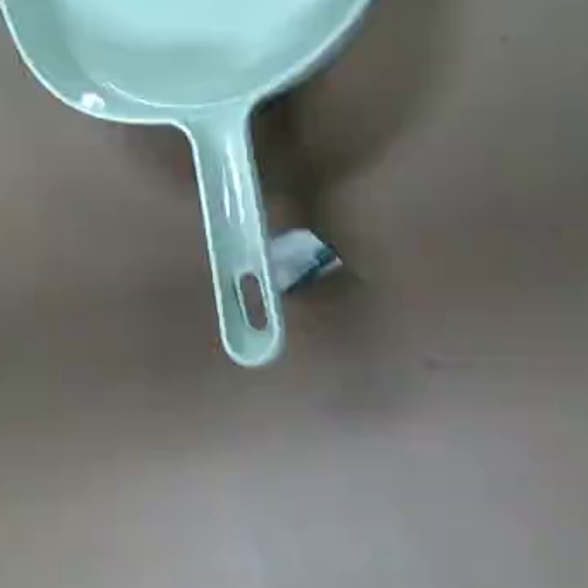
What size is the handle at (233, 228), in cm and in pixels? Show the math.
True size ≈ 12.6 cm
Edge pixels: (214, 112), (256, 366)
Size in the image = √((256 - 214)² + (366 - 112)²) = 257 px
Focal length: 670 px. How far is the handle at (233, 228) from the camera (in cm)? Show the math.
Distance = focal length × true size / size in the image = 670 × 12.6 / 257 = 32.8 cm
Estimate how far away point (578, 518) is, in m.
0.391
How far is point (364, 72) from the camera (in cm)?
36.3
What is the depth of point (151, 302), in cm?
42.6
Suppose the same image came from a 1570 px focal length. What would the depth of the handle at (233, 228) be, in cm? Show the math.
Distance = focal length × true size / size in the image = 1570 × 12.6 / 257 = 77.0 cm
